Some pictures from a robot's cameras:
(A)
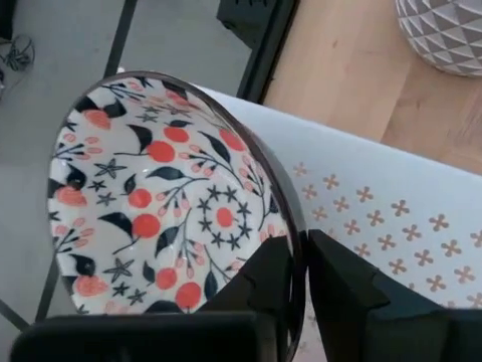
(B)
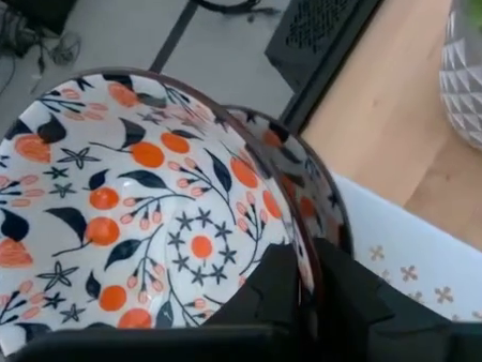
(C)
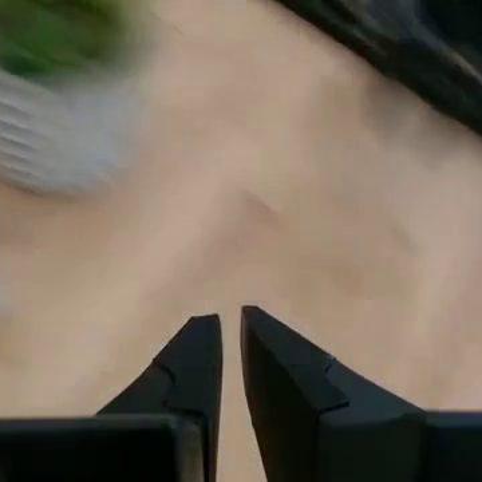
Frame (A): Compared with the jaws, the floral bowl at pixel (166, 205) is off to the left.
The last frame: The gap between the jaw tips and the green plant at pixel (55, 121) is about 209 mm.
